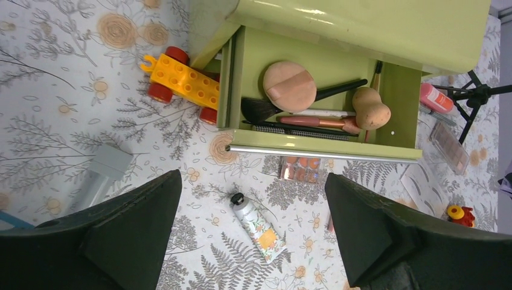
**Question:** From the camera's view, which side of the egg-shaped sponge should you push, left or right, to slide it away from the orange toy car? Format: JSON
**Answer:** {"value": "left"}

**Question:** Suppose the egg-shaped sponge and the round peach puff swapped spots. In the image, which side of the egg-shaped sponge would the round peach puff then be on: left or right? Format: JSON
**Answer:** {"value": "right"}

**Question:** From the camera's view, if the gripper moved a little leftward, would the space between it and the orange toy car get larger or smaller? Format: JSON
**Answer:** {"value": "smaller"}

